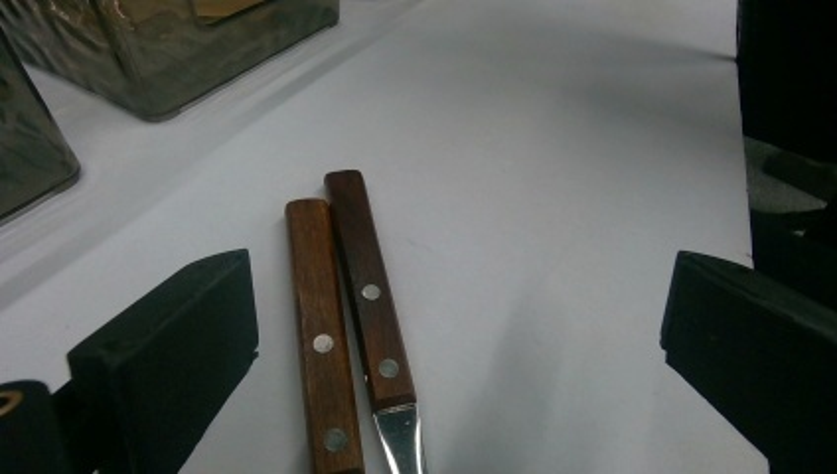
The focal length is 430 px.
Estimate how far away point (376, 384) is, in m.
0.121
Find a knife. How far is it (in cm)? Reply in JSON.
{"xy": [391, 390], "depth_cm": 12.0}
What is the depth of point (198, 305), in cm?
6.8
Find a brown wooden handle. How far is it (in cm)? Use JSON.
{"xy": [320, 326], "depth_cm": 12.9}
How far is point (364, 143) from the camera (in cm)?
20.5
